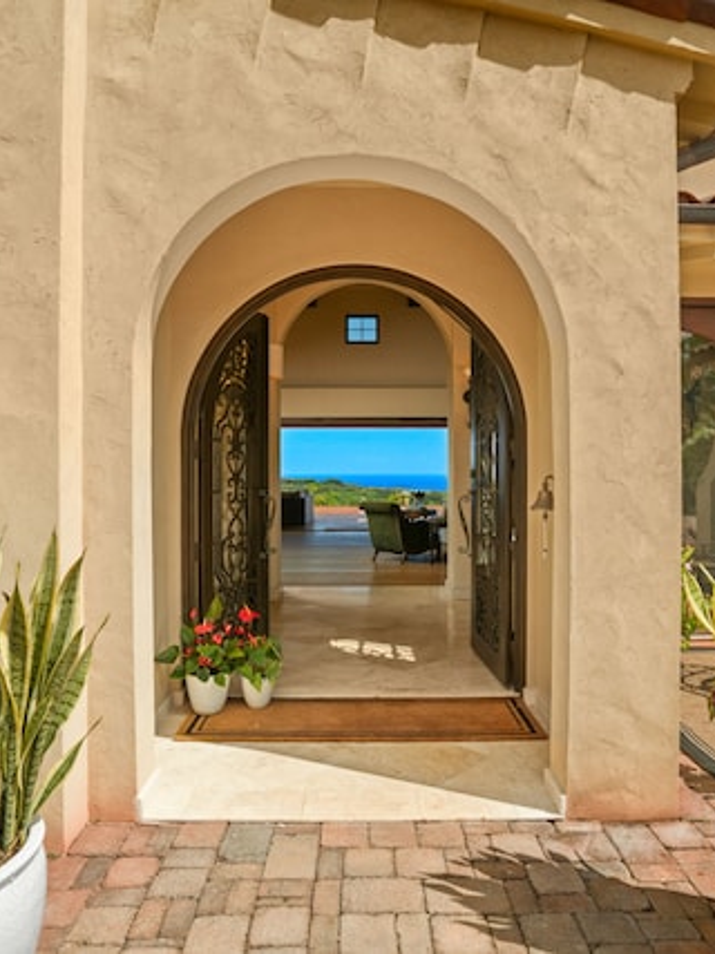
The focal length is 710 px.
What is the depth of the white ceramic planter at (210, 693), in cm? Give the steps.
Edges: (184, 683), (231, 683)
Real size ≈ 28.7 cm
Apparent size = 231 − 184 = 47 px
Depth = focal length × real size ÷ apparent size = 710 × 28.7 ÷ 47 = 433.6 cm
